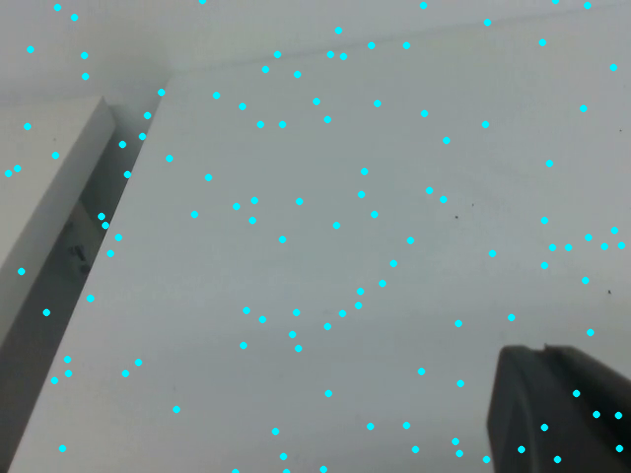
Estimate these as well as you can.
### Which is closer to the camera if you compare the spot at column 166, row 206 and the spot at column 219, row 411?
spot at column 219, row 411

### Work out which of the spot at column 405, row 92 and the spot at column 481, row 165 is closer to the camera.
spot at column 481, row 165

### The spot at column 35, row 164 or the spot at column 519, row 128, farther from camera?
spot at column 35, row 164

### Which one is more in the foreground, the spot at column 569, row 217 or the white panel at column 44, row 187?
spot at column 569, row 217

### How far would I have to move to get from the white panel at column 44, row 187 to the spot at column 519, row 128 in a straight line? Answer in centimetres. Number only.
35.8

